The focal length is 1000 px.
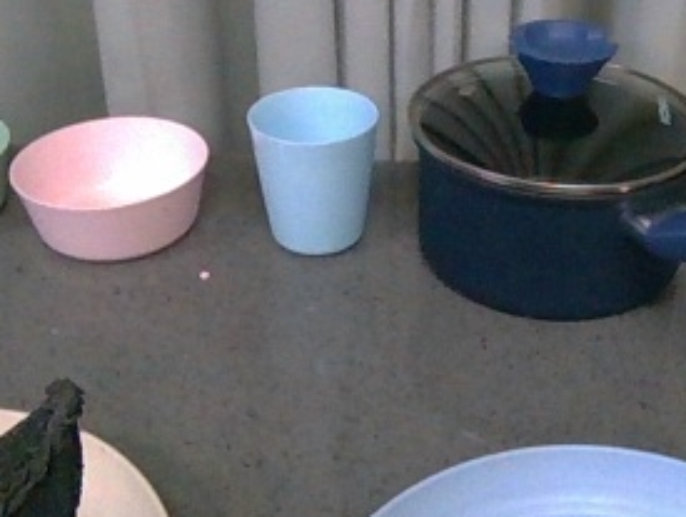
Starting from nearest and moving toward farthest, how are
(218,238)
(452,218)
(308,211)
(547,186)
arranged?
1. (547,186)
2. (452,218)
3. (308,211)
4. (218,238)

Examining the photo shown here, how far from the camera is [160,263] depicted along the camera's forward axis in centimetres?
62.4

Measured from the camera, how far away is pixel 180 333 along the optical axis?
560mm

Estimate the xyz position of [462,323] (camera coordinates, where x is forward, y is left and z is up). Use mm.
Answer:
(560, -68, -36)

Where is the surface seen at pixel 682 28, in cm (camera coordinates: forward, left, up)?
(65.3, -23.0, 15.6)

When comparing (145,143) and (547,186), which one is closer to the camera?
(547,186)

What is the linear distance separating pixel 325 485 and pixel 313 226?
19.9 centimetres

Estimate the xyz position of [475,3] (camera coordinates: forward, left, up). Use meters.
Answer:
(0.659, -0.089, 0.172)

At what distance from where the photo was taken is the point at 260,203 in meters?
0.691

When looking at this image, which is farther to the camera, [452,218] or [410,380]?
[452,218]

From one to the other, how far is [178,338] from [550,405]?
0.205 metres

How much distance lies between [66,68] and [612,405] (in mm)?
475

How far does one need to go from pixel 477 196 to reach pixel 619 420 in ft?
0.455

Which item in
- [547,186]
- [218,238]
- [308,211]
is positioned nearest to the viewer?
[547,186]

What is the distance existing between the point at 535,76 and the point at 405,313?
0.154 meters

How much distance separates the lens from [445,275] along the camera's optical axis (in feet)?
1.939

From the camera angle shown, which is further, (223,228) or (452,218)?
(223,228)

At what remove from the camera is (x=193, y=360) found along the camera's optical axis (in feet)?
1.763

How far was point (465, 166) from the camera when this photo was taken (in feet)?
1.740

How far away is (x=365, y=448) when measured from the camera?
475 millimetres

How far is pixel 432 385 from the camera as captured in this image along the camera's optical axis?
0.515m

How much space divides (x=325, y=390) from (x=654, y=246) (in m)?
0.184

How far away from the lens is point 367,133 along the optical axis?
58.8 centimetres
